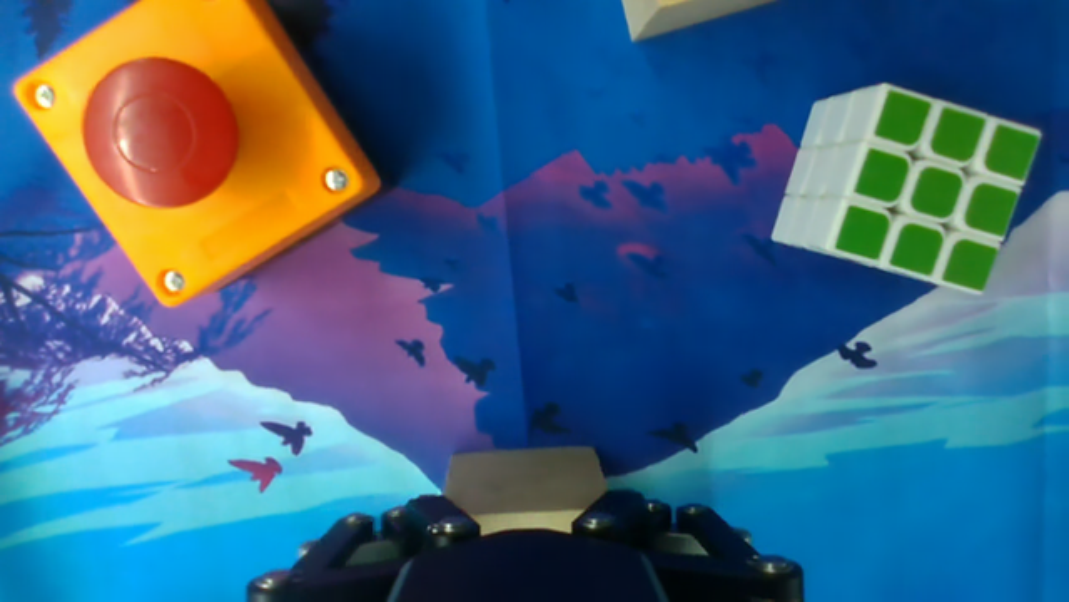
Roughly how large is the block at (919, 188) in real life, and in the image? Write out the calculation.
True size ≈ 7.4 cm
Opposite edges: (797, 152), (1010, 215)
Size in pixels = √((1010 - 797)² + (215 - 152)²) = 222 px
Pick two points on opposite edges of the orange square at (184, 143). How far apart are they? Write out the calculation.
True size ≈ 7.4 cm
Opposite edges: (93, 203), (304, 66)
Size in pixels = √((304 - 93)² + (203 - 66)²) = 252 px
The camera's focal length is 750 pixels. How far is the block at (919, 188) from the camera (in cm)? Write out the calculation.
Depth = focal length × true size / size in pixels = 750 × 7.4 / 222 = 25.0 cm
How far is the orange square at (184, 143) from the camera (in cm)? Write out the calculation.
Depth = focal length × true size / size in pixels = 750 × 7.4 / 252 = 22.0 cm
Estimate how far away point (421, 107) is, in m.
0.285
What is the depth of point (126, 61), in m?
0.219
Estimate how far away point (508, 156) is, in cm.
28.8
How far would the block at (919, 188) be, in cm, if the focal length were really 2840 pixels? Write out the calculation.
Depth = focal length × true size / size in pixels = 2840 × 7.4 / 222 = 94.7 cm
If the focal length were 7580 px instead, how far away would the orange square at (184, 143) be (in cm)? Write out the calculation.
Depth = focal length × true size / size in pixels = 7580 × 7.4 / 252 = 222.6 cm
